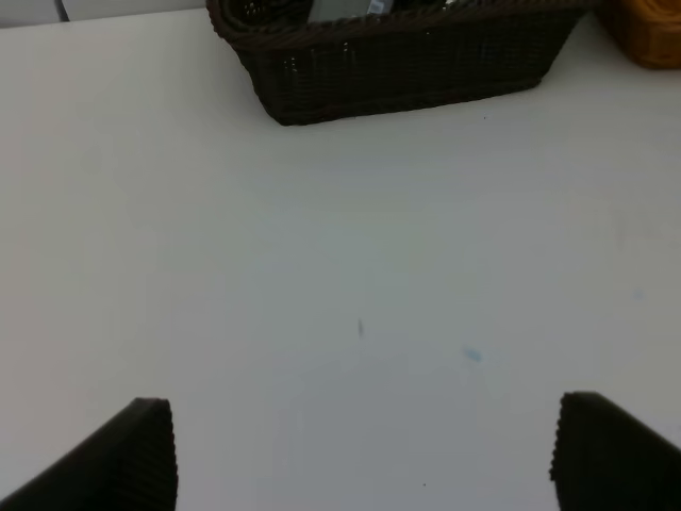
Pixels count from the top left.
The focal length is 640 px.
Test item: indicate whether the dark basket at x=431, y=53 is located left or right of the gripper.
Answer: Right
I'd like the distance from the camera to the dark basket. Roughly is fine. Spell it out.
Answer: Fifty-one centimetres
